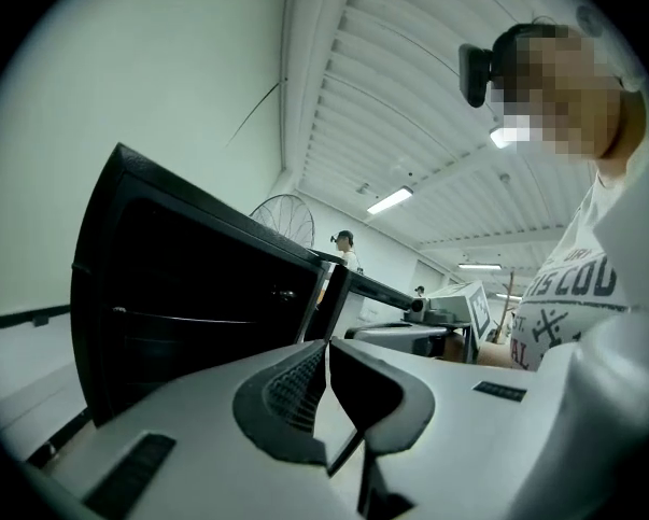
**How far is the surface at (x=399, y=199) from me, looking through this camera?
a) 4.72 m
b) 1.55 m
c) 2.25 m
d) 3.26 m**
c

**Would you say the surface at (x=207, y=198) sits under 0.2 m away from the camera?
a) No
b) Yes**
b

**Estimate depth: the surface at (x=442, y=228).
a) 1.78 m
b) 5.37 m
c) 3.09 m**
c

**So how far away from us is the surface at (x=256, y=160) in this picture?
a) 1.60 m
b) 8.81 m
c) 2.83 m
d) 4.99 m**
a

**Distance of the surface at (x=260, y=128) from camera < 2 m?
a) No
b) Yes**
b

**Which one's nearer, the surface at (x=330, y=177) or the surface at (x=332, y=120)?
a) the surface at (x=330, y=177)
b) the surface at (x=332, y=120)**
b

